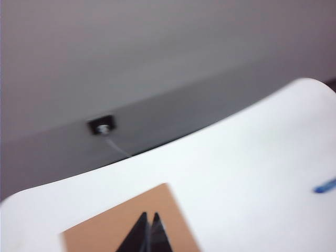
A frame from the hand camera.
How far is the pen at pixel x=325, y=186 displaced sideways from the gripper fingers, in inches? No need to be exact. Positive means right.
11
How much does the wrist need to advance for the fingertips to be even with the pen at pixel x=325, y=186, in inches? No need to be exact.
10
